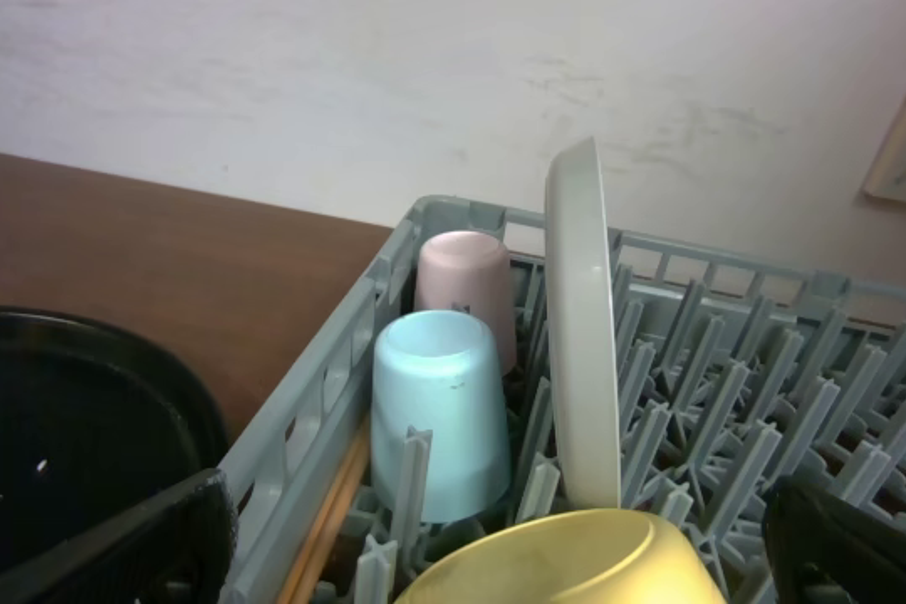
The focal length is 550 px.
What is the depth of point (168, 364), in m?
0.334
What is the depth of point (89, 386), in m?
0.330
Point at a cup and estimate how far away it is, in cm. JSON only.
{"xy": [438, 393], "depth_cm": 23.9}
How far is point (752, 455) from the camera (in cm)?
29.0
